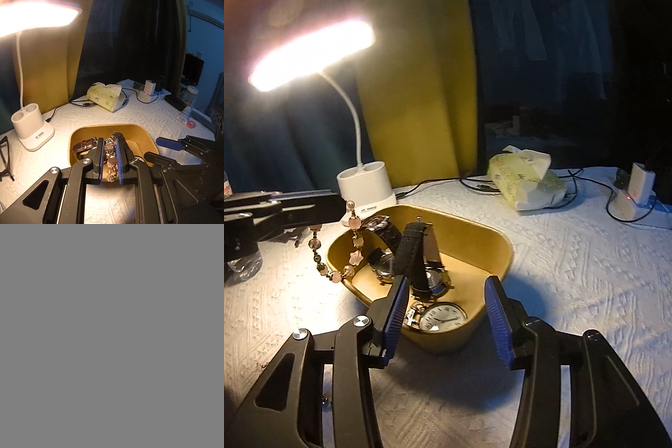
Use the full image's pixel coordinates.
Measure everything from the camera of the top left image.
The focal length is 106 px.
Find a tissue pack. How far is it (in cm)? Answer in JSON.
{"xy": [105, 98], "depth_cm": 34.5}
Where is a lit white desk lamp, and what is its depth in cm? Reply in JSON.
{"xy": [31, 127], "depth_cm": 22.1}
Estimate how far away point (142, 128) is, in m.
0.23
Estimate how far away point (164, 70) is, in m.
0.85
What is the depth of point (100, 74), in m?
0.48
